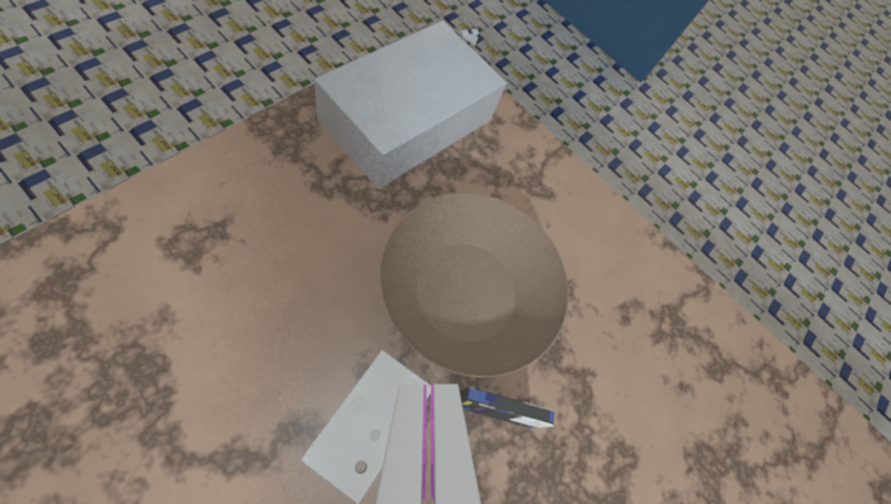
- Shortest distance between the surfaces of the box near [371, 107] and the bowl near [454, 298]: 5.7cm
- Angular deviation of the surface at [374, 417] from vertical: 90°
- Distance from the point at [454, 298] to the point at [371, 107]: 21.3cm
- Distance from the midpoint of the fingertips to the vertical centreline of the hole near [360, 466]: 2.8cm
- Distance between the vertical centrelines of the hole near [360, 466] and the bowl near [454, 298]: 18.8cm
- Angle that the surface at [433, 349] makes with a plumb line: 43°
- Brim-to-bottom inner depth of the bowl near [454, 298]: 4.2cm
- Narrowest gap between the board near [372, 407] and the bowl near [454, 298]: 2.5cm
